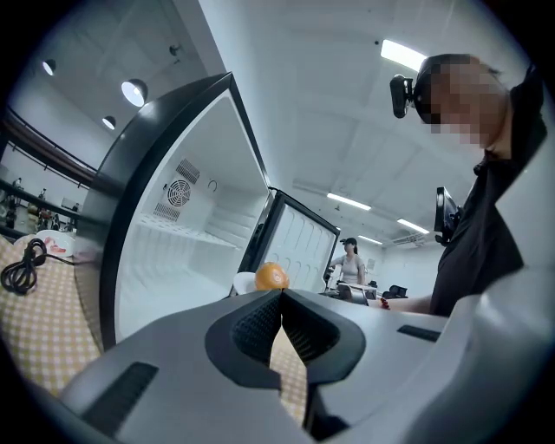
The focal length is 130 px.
Which is farther out, the spot at pixel (311, 180) or the spot at pixel (231, 170)?
[A] the spot at pixel (311, 180) [B] the spot at pixel (231, 170)
[A] the spot at pixel (311, 180)
Which is farther out, the spot at pixel (293, 149) or the spot at pixel (258, 153)?
[A] the spot at pixel (258, 153) [B] the spot at pixel (293, 149)
[B] the spot at pixel (293, 149)
Which is farther out, the spot at pixel (313, 289) or the spot at pixel (255, 184)?
[A] the spot at pixel (255, 184) [B] the spot at pixel (313, 289)
[B] the spot at pixel (313, 289)
distance from the spot at pixel (231, 170) to the spot at pixel (255, 184)?
[A] 4.9 centimeters [B] 18.9 centimeters [C] 9.6 centimeters [D] 2.5 centimeters
[C] 9.6 centimeters
What's the camera's distance to the spot at pixel (274, 292)?
[A] 9.7 centimeters [B] 5.0 centimeters
[A] 9.7 centimeters
